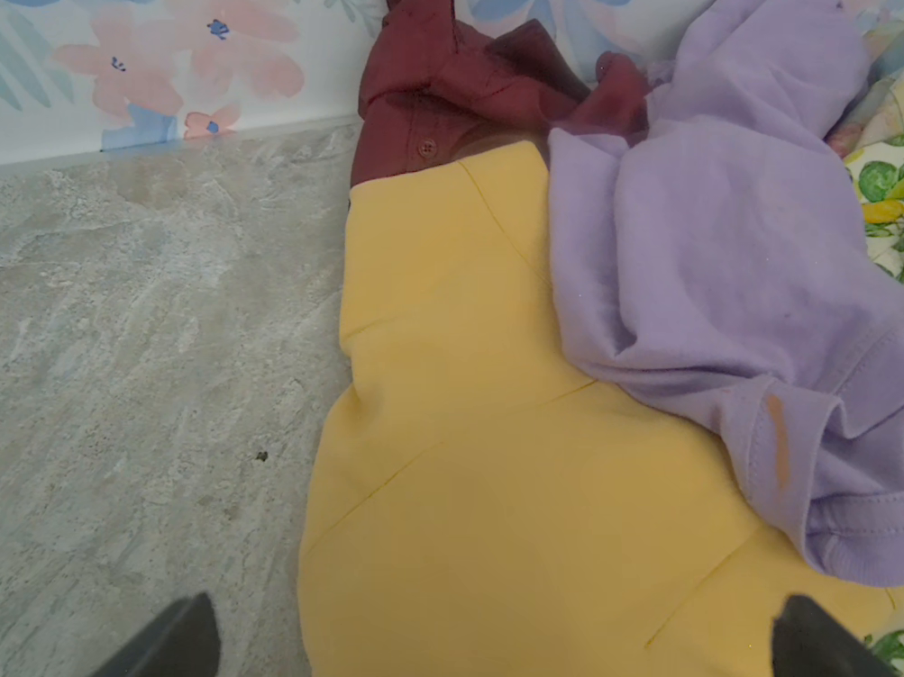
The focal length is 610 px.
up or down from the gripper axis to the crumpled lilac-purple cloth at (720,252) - down
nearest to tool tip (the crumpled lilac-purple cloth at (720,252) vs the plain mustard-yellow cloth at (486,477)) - the plain mustard-yellow cloth
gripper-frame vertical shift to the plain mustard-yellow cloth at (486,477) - down 0.076 m
